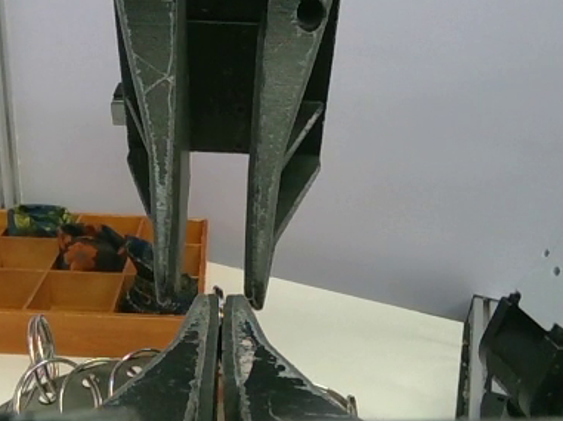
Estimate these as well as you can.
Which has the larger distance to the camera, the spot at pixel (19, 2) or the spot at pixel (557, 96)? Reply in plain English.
Between the spot at pixel (557, 96) and the spot at pixel (19, 2), the one that lies farther from the camera is the spot at pixel (19, 2).
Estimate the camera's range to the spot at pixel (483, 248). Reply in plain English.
Judging by eye, the spot at pixel (483, 248) is 28.9 inches from the camera.
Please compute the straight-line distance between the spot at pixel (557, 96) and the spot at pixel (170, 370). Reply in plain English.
The segment joining the spot at pixel (557, 96) and the spot at pixel (170, 370) has a length of 26.3 inches.
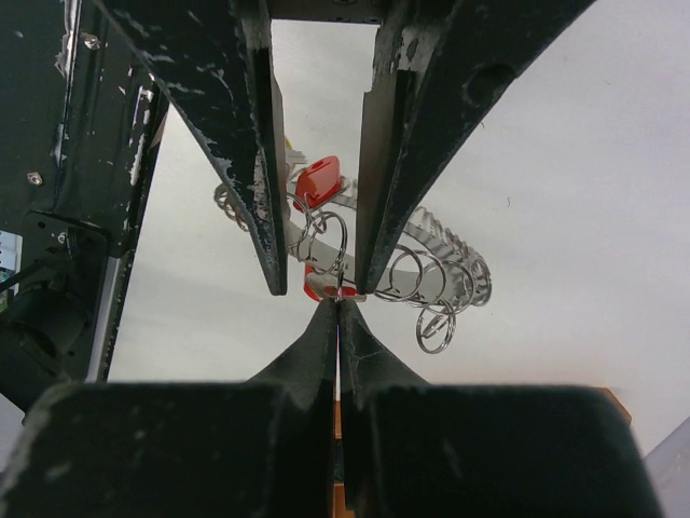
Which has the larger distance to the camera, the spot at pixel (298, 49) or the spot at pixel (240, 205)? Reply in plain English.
Between the spot at pixel (240, 205) and the spot at pixel (298, 49), the one that lies farther from the camera is the spot at pixel (298, 49).
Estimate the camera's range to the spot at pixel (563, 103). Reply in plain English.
Judging by eye, the spot at pixel (563, 103) is 13.9 inches from the camera.
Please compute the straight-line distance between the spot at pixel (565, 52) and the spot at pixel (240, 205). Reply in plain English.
The segment joining the spot at pixel (565, 52) and the spot at pixel (240, 205) has a length of 13.7 inches.
